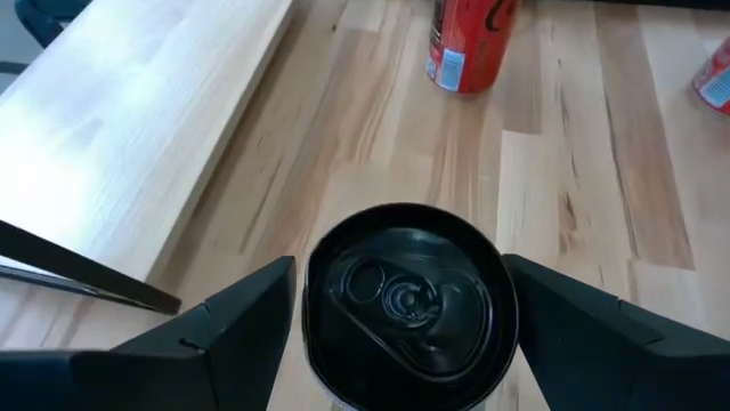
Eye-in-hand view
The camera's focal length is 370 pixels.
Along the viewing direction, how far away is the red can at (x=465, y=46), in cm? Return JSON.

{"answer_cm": 28.3}

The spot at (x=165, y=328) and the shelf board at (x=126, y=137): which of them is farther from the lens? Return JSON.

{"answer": "shelf board at (x=126, y=137)"}

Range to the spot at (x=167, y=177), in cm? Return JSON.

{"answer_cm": 25.0}

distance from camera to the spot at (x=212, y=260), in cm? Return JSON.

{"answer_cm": 26.4}

